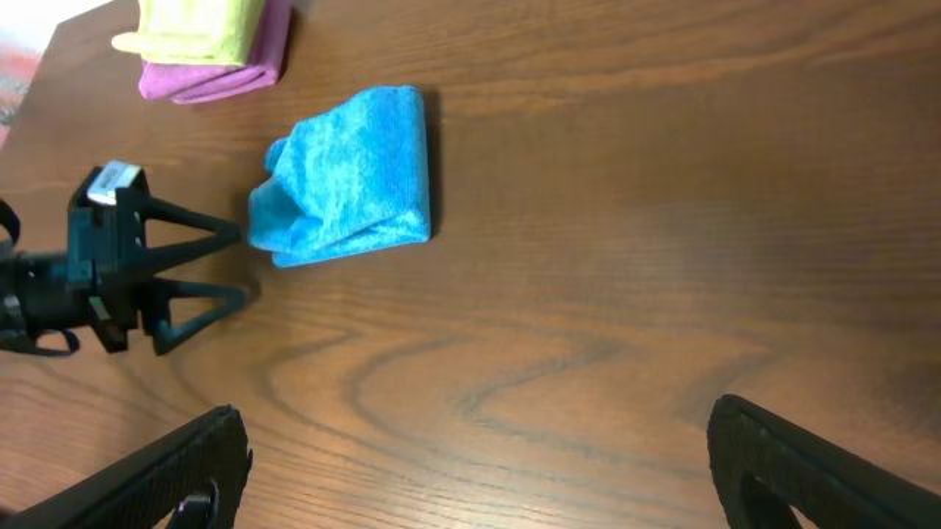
Tell me how much farther the gripper must advance to line up with the blue cloth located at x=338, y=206. I need it in millimetres. Roughly is fine. Format: JSON
Answer: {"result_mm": 281}
how much do we shift the wrist sideways to center the fingers on the blue cloth
I need it in millimetres. Roughly is fine. Format: JSON Count left as positive.
Answer: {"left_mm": 100}
